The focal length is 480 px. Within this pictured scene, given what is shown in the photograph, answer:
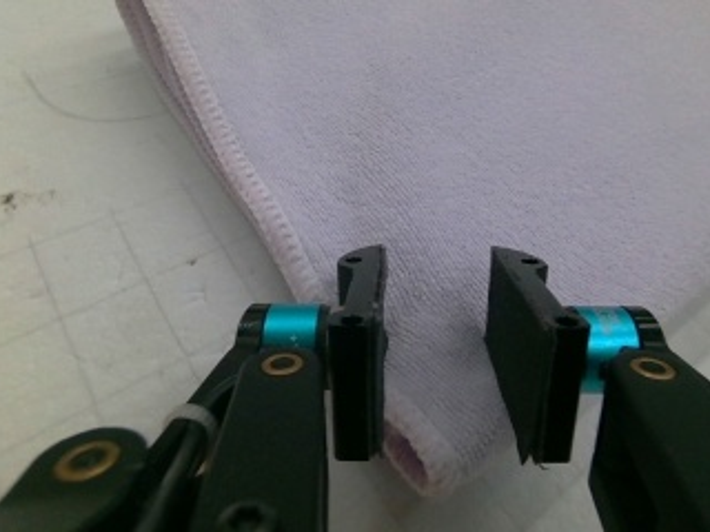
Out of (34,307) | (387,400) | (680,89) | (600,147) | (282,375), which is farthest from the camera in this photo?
(680,89)

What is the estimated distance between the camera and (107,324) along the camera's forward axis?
0.111 m

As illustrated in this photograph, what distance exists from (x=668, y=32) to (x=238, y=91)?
16.9cm

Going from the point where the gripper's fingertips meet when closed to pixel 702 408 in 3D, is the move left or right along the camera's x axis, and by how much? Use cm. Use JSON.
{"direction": "right", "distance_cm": 2.4}

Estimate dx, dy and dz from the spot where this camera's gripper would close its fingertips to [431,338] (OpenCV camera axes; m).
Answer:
(-0.003, 0.009, -0.012)

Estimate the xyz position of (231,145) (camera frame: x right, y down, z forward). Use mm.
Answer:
(-29, -29, 117)

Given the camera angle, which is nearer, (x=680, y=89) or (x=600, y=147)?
(x=600, y=147)

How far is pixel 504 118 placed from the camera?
146 millimetres

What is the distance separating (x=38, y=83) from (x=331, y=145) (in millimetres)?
99

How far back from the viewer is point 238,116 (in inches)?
5.09

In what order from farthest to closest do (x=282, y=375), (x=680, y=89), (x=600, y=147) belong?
(x=680, y=89) → (x=600, y=147) → (x=282, y=375)

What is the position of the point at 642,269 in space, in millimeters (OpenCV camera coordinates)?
(73, 1, 117)

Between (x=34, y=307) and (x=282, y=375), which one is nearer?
(x=282, y=375)

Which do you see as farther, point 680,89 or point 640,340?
point 680,89

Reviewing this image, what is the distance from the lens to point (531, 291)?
0.078 metres

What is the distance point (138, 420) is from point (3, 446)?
24mm

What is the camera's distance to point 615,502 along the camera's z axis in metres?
0.064

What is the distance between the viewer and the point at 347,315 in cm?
7.1

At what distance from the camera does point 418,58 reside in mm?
158

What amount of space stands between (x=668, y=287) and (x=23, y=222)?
0.163 metres

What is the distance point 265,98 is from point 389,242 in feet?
0.190

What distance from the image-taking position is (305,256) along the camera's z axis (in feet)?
0.339

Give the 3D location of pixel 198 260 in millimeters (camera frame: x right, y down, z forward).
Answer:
(-39, -1, 123)

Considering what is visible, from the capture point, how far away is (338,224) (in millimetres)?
113

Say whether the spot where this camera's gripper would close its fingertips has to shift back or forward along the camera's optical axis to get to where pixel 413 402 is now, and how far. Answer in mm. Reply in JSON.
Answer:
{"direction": "back", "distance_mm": 23}

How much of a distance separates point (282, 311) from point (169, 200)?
0.069 metres

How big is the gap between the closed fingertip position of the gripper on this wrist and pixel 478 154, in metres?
0.048
